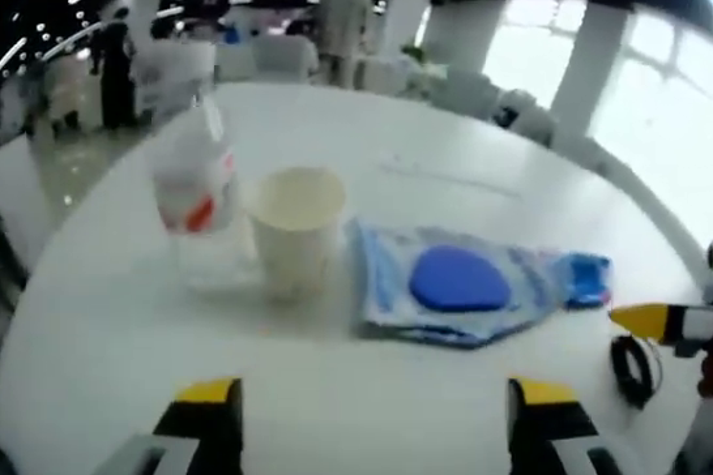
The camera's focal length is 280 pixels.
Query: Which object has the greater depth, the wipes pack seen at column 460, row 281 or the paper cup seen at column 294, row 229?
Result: wipes pack
